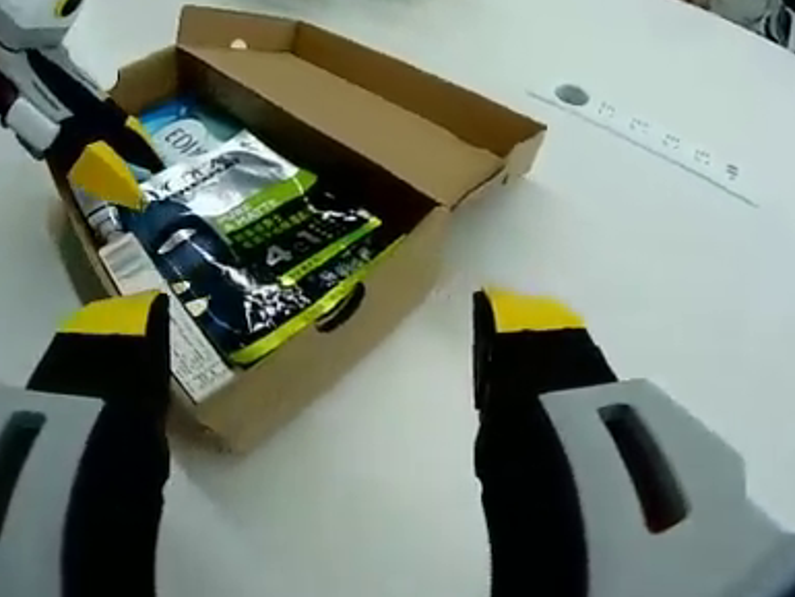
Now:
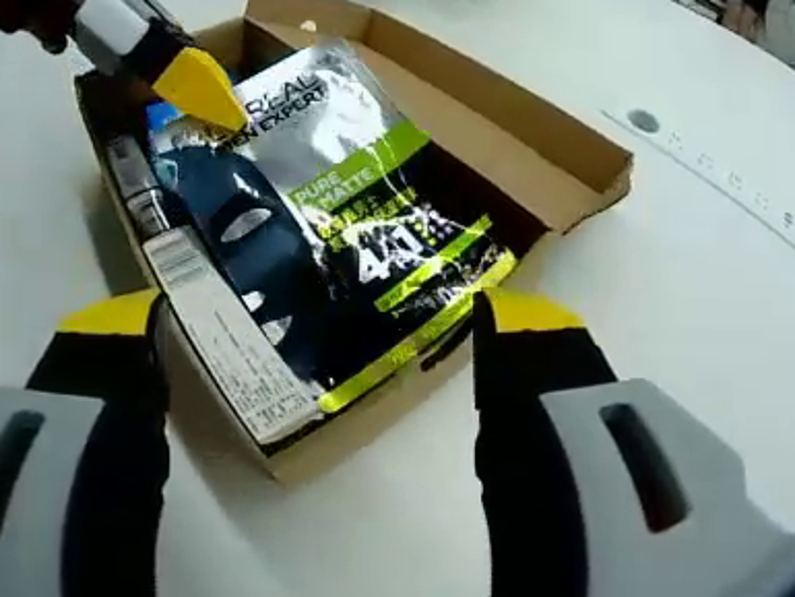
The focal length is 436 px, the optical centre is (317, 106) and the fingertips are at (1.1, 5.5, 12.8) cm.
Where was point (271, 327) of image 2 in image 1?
[195, 304]
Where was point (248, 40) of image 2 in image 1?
[182, 64]
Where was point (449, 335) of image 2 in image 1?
[345, 302]
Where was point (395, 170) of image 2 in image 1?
[310, 187]
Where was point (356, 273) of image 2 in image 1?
[264, 260]
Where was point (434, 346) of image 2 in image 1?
[333, 311]
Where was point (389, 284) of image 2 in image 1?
[292, 264]
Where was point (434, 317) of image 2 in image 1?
[332, 289]
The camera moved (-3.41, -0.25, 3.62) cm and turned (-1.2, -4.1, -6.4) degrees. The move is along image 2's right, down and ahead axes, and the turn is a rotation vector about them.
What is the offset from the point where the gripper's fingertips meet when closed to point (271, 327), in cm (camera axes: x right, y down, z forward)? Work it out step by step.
In image 1: (195, 304)
Lens distortion: too large to triangulate
Depth by eye ≈ 16.1 cm
Right of the camera ≈ -1.9 cm
Down from the camera ≈ 9.1 cm
From the fingertips = (right, down, depth) - fingertips = (-1.9, 9.1, 16.1) - (1.1, 5.5, 12.8) = (-3.0, 3.6, 3.3) cm
If I closed now, would that point be between the fingertips? no
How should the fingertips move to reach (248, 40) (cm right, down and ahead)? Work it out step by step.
In image 1: (182, 64)
Lens distortion: too large to triangulate
Depth by eye ≈ 36.0 cm
Right of the camera = (x - centre x) · depth / focal length = (248 - 317) · 36.0 / 436 = -5.7 cm
Down from the camera = (y - centre y) · depth / focal length = (40 - 106) · 36.0 / 436 = -5.4 cm
From the fingertips = (right, down, depth) - fingertips = (-5.7, -5.4, 36.0) - (1.1, 5.5, 12.8) = (-6.8, -10.9, 23.2) cm
If I closed now, would that point be between the fingertips? no
